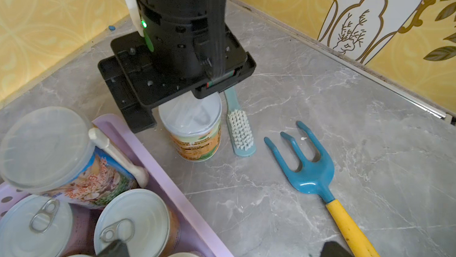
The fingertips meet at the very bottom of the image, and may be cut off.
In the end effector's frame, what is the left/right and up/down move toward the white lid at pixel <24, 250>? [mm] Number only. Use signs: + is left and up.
191, -93
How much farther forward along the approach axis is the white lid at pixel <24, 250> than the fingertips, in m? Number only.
0.067
